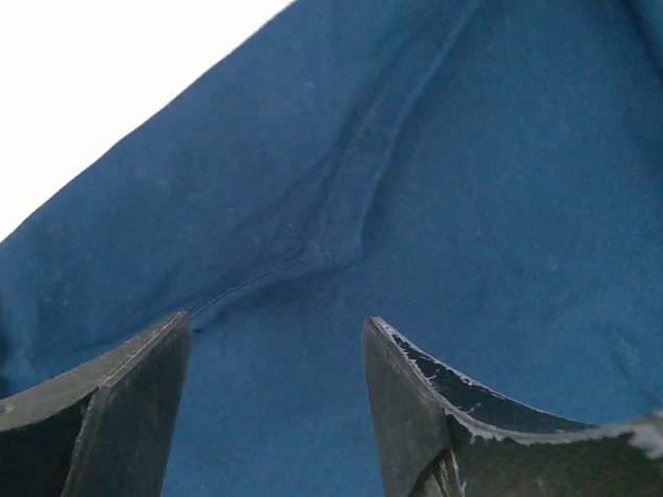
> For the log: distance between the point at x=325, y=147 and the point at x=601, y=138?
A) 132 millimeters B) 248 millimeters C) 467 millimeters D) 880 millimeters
A
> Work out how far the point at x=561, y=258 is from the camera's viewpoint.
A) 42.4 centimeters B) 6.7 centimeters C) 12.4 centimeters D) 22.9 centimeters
D
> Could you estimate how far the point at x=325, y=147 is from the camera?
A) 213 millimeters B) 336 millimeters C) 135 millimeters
A
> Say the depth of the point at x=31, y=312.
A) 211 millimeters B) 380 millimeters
A
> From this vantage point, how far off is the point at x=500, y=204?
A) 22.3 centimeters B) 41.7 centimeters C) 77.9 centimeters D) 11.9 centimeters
A
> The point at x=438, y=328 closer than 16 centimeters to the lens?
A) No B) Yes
A
